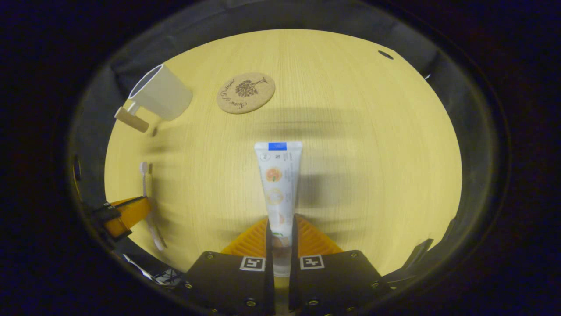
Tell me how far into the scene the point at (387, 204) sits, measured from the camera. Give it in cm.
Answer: 13.5 centimetres
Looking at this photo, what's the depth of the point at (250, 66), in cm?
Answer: 19.8 centimetres
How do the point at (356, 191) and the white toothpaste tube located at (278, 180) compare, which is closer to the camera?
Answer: the white toothpaste tube located at (278, 180)
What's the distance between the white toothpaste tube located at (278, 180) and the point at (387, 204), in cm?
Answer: 14.8 centimetres
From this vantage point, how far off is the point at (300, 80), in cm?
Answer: 18.0 centimetres
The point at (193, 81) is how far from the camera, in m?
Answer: 0.207 metres
